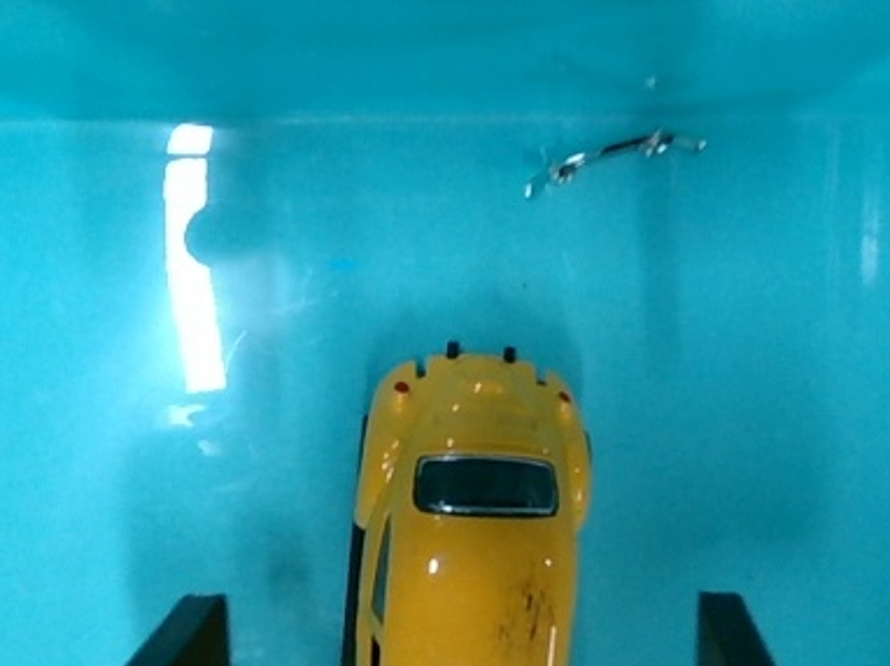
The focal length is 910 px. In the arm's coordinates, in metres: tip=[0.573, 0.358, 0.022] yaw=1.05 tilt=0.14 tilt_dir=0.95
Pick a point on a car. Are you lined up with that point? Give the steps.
Car: pixel (462, 576)
Going straight down, the gripper lands at: (463, 621)
Gap right in the image ≈ -0.001 m
Gap up in the image ≈ 0.013 m
Image right, in the arm's axes = (cos(yaw), sin(yaw)) = (cos(1.05), sin(1.05)) = (0.498, 0.867)
Image up, in the arm's axes = (-sin(yaw), cos(yaw)) = (-0.867, 0.498)
Move = gap right · image right + gap up · image up = -0.001 · (0.498, 0.867) + 0.013 · (-0.867, 0.498) = (-0.012, 0.006) m
New position = tip + move = (0.573, 0.358) + (-0.012, 0.006) = (0.561, 0.364) m
Length of the move = √((-0.012)² + 0.006²) = 0.013 m
Lined up (within 0.02 m)? 0.013 < 0.02, so yes
